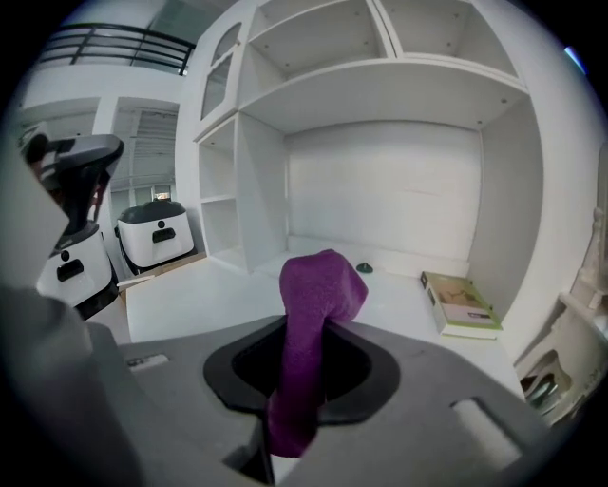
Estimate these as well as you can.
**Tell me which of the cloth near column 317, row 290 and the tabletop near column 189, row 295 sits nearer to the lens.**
That's the cloth.

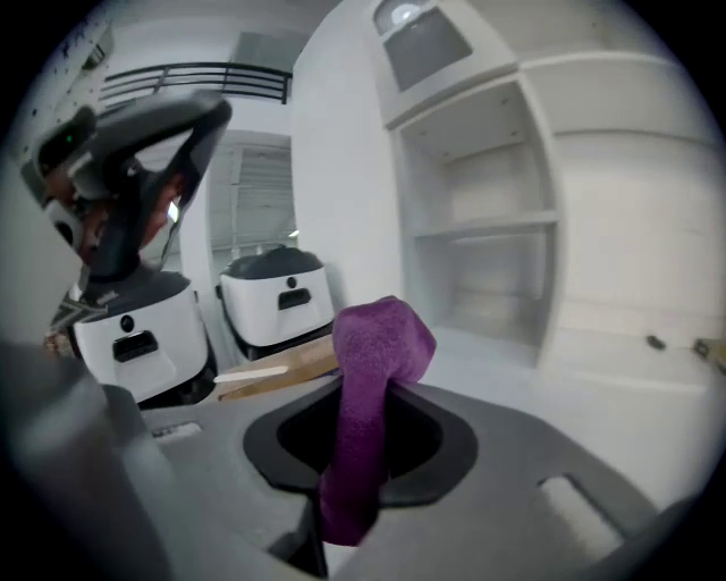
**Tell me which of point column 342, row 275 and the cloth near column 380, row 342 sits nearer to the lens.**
That's the cloth near column 380, row 342.

